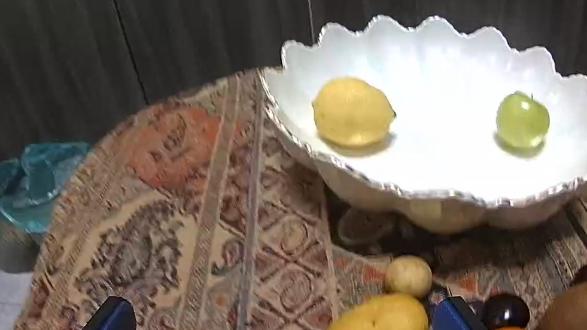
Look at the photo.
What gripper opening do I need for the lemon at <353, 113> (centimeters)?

6.1 centimeters

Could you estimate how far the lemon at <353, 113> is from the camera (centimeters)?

26.2 centimeters

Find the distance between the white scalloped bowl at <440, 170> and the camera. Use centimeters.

26.5 centimeters

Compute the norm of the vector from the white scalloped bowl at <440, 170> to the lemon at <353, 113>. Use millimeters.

80 millimeters

